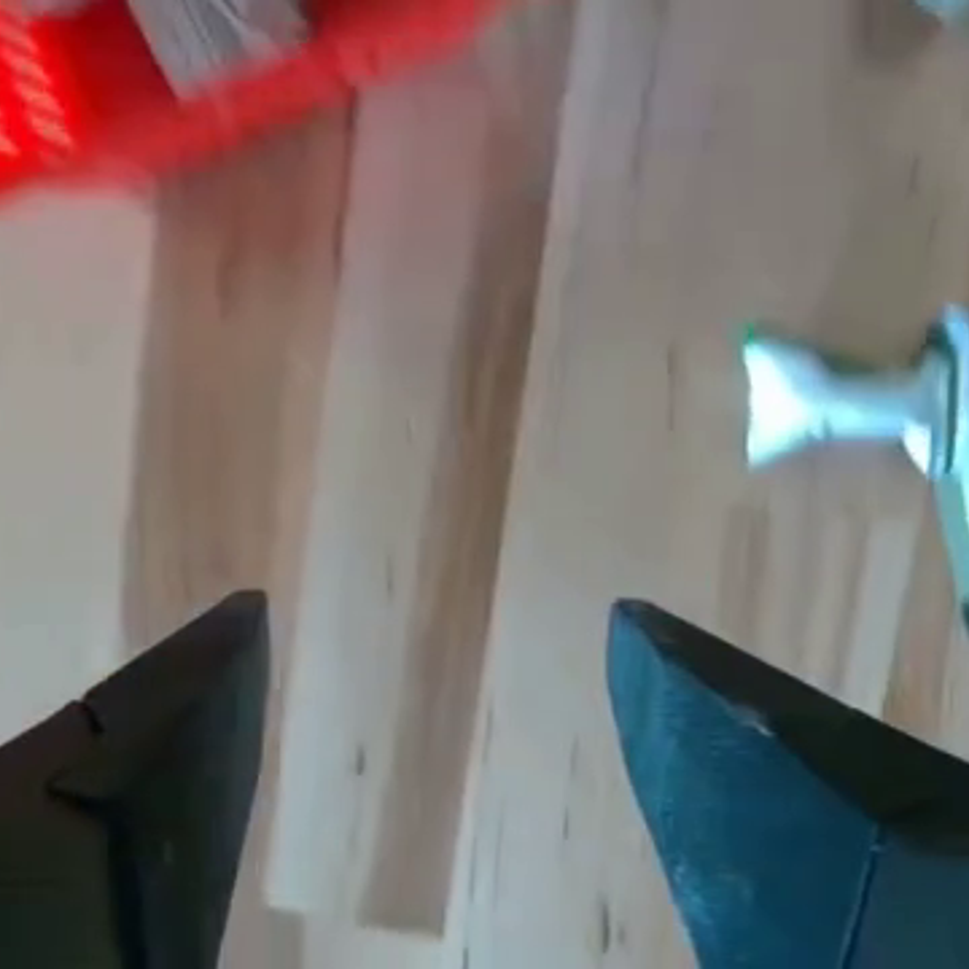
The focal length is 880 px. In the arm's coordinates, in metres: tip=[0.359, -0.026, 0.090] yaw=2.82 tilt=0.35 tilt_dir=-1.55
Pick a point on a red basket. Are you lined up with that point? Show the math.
Red basket: at (33, 98)
Going straight down, the gripper lands at: (466, 570)
Error right in the image ≈ -0.085 m
Error up in the image ≈ 0.097 m
Image right, in the arm's axes = (cos(yaw), sin(yaw)) = (cos(2.82), sin(2.82)) = (-0.949, 0.316)
Image up, in the arm's axes = (-sin(yaw), cos(yaw)) = (-0.316, -0.949)
Move = error right × image right + error up × image up = -0.085 × (-0.949, 0.316) + 0.097 × (-0.316, -0.949) = (0.050, -0.119) m
New position = tip + move = (0.359, -0.026) + (0.050, -0.119) = (0.409, -0.145) m
Distance to move = √(0.050² + (-0.119)²) = 0.129 m
Lined up (within 0.02 m)? 0.129 ≥ 0.02, so no
